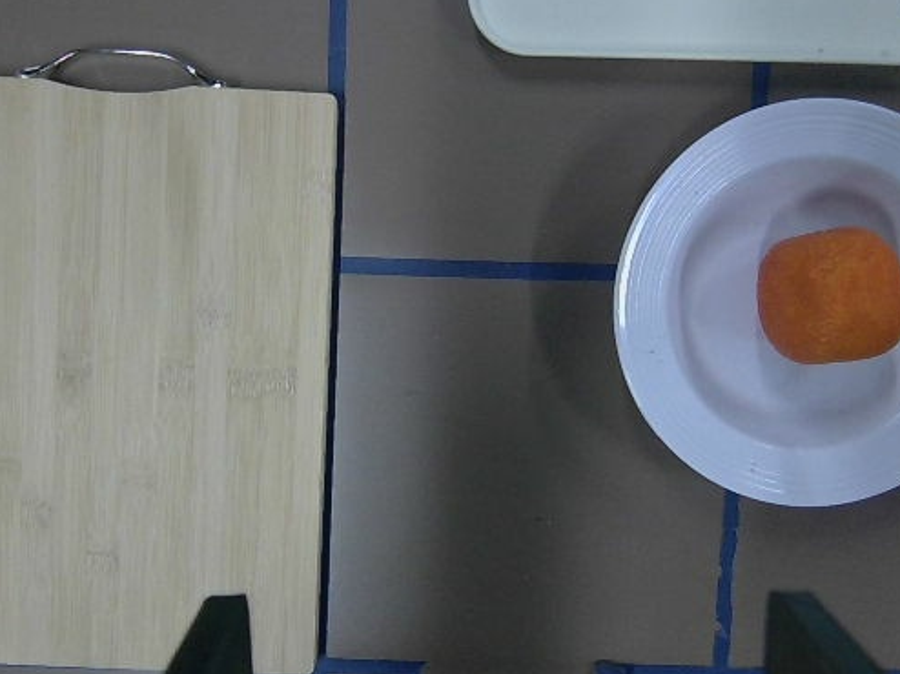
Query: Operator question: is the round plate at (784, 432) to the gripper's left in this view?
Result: Nope
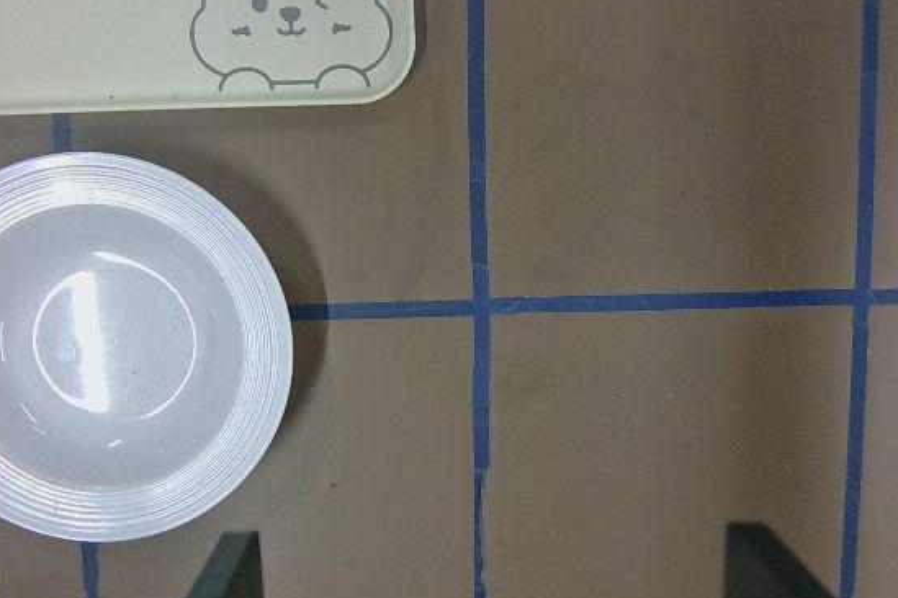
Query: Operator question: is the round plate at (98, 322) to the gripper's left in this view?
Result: Yep
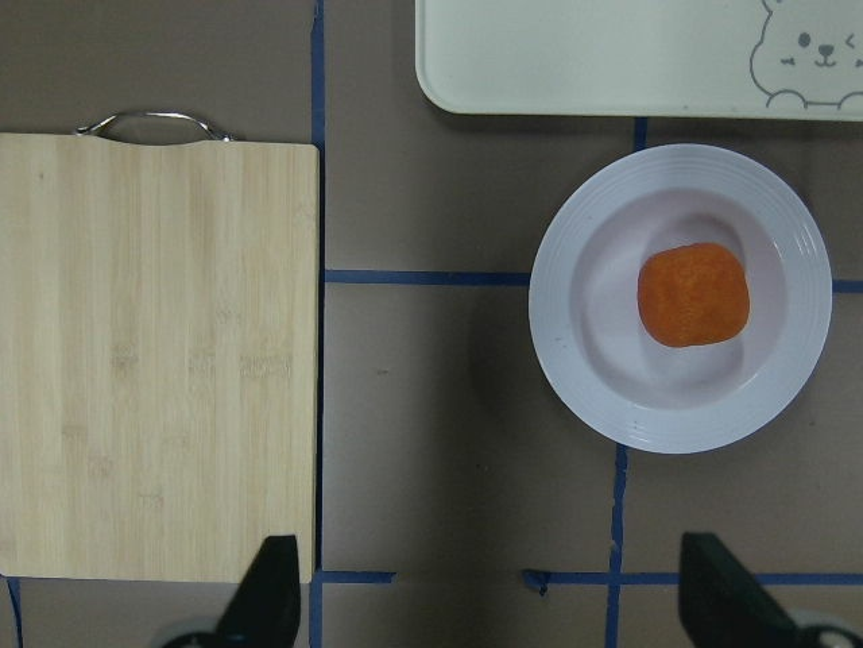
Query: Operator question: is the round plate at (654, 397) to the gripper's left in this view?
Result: Nope
